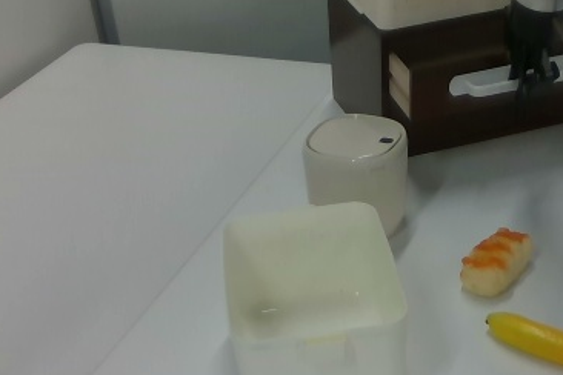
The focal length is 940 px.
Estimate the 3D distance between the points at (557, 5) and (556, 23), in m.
0.04
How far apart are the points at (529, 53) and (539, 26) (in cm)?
5.9
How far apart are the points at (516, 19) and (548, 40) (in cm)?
5.0
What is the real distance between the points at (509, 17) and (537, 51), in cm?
5.5
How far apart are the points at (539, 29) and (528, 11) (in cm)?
3.1
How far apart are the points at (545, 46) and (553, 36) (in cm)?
1.7
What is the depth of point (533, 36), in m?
1.17
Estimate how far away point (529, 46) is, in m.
1.21
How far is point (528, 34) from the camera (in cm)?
117.1
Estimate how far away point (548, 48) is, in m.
1.19
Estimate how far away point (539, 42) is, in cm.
117.8
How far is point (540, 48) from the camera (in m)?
1.19
